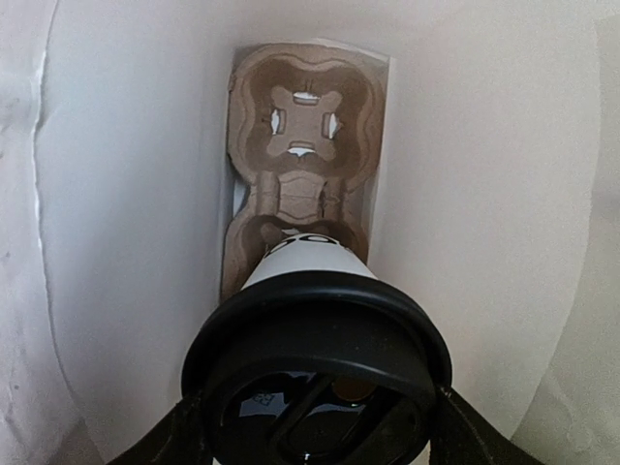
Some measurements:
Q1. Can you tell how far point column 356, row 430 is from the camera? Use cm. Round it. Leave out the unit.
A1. 8

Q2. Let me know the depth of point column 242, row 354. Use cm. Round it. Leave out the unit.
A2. 8

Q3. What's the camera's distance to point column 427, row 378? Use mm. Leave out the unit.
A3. 78

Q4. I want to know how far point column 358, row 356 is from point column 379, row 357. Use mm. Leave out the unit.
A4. 5

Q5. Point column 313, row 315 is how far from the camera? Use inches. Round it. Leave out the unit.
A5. 3

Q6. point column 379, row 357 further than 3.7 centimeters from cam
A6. yes

